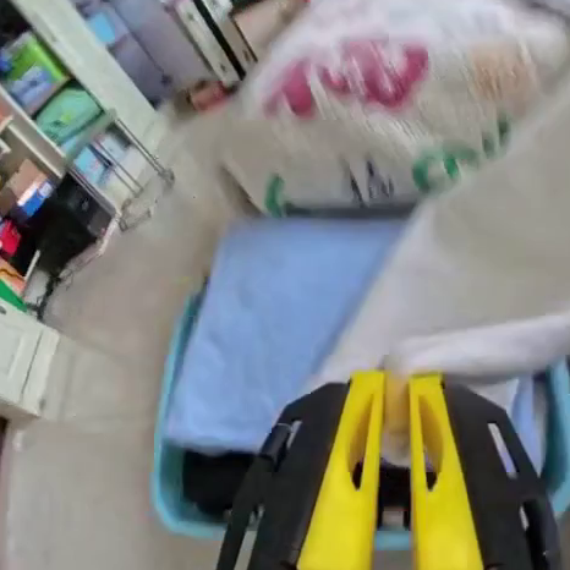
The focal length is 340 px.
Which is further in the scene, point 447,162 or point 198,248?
point 198,248

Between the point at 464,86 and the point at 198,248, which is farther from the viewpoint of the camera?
the point at 198,248

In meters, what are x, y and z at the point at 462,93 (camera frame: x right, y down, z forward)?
(0.158, -0.202, 0.293)

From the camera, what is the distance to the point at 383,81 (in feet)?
1.023

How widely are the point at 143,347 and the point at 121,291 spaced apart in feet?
1.637

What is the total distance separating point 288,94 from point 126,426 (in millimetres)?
1108

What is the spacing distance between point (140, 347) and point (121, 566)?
743 mm

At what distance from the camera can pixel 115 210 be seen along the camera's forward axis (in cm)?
224.3

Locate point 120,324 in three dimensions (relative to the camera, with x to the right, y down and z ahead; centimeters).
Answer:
(-72.0, 13.7, 145.5)

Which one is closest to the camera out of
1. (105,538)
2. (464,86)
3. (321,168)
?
(464,86)

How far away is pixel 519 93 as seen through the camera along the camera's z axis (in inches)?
10.48

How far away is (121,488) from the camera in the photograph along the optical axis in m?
0.930

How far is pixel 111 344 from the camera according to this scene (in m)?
1.414

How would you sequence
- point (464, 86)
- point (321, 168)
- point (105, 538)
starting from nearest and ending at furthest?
point (464, 86) → point (321, 168) → point (105, 538)

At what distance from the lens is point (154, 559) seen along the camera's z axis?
2.361ft

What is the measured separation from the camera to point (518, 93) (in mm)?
267

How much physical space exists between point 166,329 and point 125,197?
5.100 feet

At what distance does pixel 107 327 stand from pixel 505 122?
1.642m

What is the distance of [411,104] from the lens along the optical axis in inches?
12.32

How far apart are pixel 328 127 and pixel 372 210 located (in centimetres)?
11.0

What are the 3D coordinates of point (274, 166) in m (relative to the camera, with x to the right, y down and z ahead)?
(-0.016, -0.133, 0.392)

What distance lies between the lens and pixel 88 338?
158.8cm

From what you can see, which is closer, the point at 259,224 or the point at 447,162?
the point at 447,162
